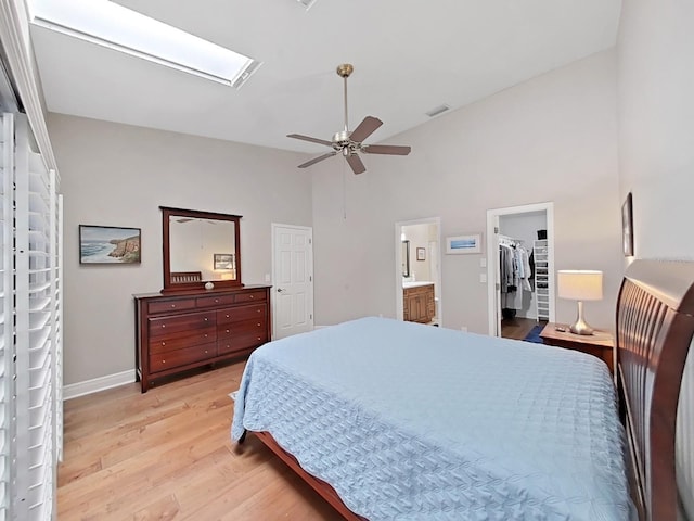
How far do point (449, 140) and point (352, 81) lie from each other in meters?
1.65

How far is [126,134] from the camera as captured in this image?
3449 mm

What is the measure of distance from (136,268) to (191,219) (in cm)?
88

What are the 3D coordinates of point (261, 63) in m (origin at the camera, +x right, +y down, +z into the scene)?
(-0.75, -1.74, 2.63)

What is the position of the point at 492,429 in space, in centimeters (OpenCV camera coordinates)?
(56, 65, 115)

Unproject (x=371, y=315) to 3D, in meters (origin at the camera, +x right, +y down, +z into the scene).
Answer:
(0.41, 0.91, 4.96)

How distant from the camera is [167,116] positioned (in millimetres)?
3393

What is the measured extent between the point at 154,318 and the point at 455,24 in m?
3.96

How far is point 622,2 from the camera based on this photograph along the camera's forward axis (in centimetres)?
222

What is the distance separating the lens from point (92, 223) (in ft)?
10.6

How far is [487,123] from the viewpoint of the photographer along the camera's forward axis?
3.64m

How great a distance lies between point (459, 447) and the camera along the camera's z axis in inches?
42.3

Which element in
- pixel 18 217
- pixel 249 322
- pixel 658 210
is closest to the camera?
pixel 18 217

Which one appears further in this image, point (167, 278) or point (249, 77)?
point (167, 278)

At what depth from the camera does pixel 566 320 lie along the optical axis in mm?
3162

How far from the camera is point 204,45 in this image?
2502 millimetres

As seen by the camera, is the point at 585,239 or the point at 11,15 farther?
the point at 585,239

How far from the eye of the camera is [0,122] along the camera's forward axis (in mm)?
939

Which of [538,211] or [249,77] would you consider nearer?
[249,77]

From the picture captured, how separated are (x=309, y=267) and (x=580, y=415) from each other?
4.47 metres

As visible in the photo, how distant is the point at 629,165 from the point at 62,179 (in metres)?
5.14

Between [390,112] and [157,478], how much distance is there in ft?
13.5

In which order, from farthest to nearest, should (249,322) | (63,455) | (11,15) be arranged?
(249,322) → (63,455) → (11,15)
